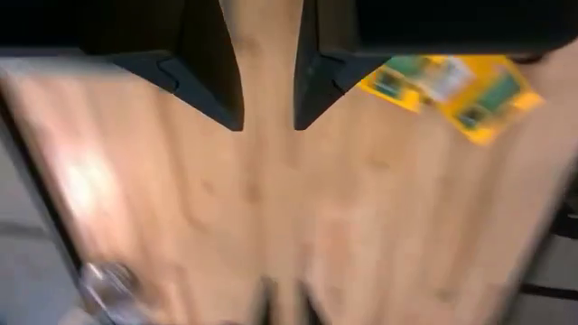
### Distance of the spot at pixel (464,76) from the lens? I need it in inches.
Approx. 11.8 inches

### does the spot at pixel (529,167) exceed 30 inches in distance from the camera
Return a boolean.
False

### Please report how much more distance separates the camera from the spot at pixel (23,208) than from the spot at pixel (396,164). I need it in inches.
Approx. 3.9 inches

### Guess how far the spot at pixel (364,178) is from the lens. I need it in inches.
Approx. 15.4 inches

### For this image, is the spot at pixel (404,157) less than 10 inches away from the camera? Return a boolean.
False

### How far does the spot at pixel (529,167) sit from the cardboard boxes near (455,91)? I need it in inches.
Approx. 5.7 inches

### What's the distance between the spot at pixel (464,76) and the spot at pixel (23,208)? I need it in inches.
Approx. 26.0 inches

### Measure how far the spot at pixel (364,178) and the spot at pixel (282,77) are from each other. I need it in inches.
Approx. 6.6 inches

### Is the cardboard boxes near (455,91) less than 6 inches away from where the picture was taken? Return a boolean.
False

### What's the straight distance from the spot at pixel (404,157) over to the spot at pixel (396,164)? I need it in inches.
Approx. 0.5 inches

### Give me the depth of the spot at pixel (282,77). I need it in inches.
Approx. 14.0 inches

